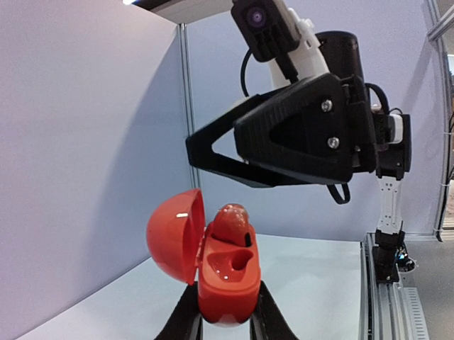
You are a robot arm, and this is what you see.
1. How much jaw opening does the seated red earbud at (230, 227) require, in inches? Just the number.
0.6
2. How far away from the viewer does the red charging case sit, in inches? Just the number.
2.9
